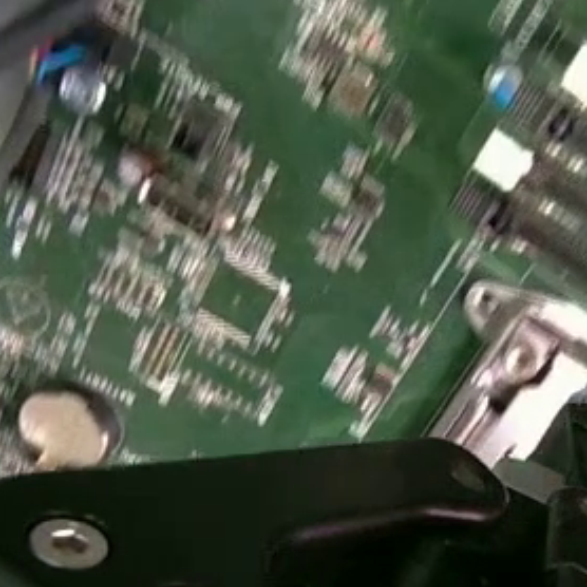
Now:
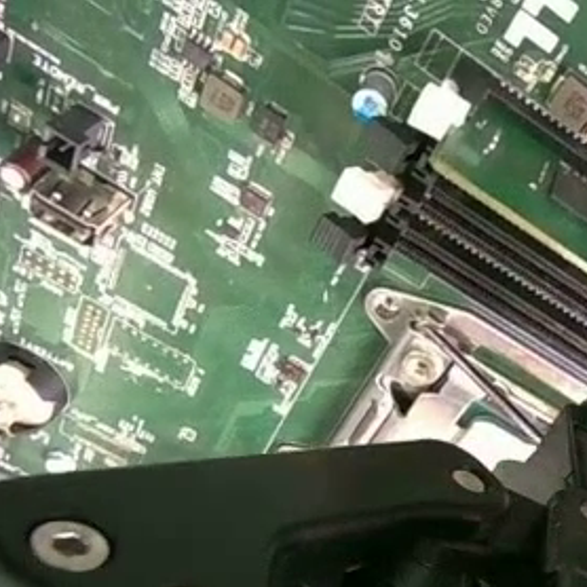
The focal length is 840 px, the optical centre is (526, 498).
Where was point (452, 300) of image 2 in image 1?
[554, 291]
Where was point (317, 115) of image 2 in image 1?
[440, 109]
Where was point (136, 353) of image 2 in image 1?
[208, 377]
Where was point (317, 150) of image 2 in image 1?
[435, 146]
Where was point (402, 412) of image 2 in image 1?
[497, 412]
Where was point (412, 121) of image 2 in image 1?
[566, 80]
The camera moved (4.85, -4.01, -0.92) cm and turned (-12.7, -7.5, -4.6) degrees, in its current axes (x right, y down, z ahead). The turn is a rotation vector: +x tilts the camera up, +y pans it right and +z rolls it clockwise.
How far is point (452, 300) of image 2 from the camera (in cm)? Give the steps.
Match in image 1: (554, 291)
Lens distortion: small
Without the rotation = (554, 291) rotated by (12.7, 7.5, 4.6) degrees = (699, 81)
Parallax in x = 699 - 452 = 247 px
Pixels from centre = 699 - 526 = 173 px
Depth = (focal length · move right - pixels from centre · move ahead) / parallax = (840 · 4.85 - 173 · (-0.92)) / 247 = (4074 - (-159.16)) / 247 = 4233.16 / 247 = 17.1 cm
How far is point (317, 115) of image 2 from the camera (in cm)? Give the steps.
Match in image 1: (440, 109)
Lens distortion: small
Without the rotation = (440, 109) rotated by (12.7, 7.5, 4.6) degrees = (590, -148)
Parallax in x = 590 - 317 = 273 px
Pixels from centre = 590 - 526 = 64 px
Depth = (focal length · move right - pixels from centre · move ahead) / parallax = (840 · 4.85 - 64 · (-0.92)) / 273 = (4074 - (-58.88)) / 273 = 4132.88 / 273 = 15.1 cm
